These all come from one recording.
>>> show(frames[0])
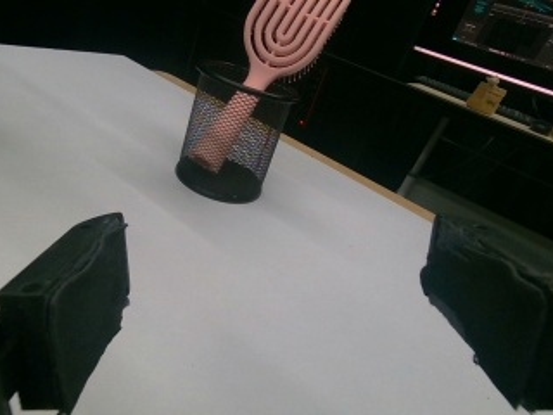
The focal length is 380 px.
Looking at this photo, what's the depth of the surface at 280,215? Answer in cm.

34

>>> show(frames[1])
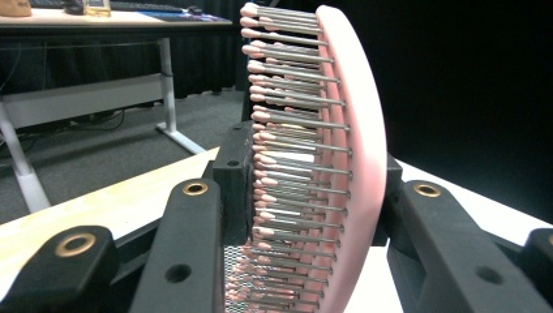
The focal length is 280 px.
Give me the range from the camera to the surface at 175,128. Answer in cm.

180

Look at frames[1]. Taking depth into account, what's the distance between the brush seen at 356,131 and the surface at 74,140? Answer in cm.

201

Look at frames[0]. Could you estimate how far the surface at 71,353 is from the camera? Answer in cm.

6

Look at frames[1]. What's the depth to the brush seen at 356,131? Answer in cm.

8

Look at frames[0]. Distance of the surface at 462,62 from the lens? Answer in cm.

151

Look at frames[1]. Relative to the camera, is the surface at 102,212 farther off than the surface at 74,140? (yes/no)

no

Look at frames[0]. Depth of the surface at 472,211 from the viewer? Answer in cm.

166

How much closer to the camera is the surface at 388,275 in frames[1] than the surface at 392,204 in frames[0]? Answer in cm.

18

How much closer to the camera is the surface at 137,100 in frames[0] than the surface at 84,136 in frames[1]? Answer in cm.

125

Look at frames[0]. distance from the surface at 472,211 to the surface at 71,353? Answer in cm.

181

